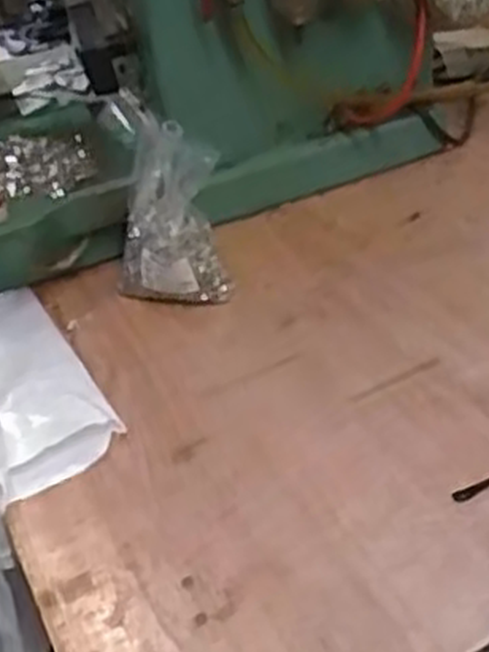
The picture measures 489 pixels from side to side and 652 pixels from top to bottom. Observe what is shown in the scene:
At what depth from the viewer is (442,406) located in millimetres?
531

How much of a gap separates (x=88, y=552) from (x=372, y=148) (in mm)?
385

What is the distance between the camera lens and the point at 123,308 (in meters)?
0.644

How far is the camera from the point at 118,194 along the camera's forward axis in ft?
2.036

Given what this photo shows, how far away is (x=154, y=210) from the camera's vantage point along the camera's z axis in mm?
611

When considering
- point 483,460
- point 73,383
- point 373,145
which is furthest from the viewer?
point 373,145

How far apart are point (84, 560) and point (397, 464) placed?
0.164 meters

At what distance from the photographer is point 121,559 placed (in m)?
0.479

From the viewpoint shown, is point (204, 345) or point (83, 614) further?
point (204, 345)

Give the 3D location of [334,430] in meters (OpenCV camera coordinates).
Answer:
(0.050, 0.057, 0.524)

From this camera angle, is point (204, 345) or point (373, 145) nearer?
point (204, 345)

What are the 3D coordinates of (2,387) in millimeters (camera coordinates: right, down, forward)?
(-144, 36, 584)

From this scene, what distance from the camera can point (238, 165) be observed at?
2.278 ft

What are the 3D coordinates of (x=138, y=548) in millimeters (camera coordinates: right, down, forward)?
(-51, 108, 484)

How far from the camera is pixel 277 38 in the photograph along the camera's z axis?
0.625 meters

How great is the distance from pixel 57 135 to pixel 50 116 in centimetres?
4.1

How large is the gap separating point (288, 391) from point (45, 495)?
145 mm

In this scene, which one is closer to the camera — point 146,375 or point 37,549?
point 37,549

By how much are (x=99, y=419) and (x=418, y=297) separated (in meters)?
0.216

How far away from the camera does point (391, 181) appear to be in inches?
28.73

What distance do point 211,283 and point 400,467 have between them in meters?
0.189

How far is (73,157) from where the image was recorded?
0.683 metres

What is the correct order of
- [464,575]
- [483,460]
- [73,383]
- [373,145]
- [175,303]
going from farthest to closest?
[373,145] → [175,303] → [73,383] → [483,460] → [464,575]
